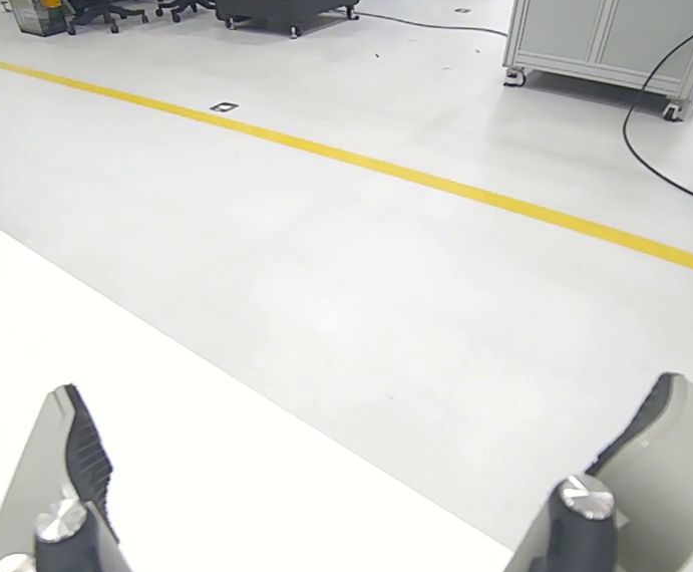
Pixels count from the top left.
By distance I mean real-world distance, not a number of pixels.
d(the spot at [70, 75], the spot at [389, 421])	8.1 ft
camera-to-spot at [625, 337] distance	4.2 ft
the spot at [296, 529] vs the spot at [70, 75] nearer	the spot at [296, 529]
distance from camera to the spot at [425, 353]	4.0 ft
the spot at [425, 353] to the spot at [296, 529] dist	3.1 ft
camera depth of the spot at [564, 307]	4.5 ft
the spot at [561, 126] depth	7.6 ft
